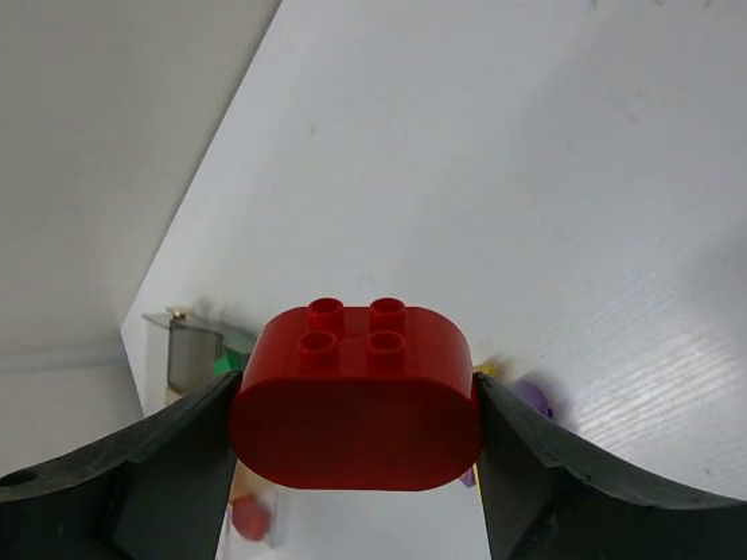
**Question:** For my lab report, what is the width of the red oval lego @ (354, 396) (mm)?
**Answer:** 54 mm

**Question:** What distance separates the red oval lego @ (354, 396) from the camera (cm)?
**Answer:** 11.8 cm

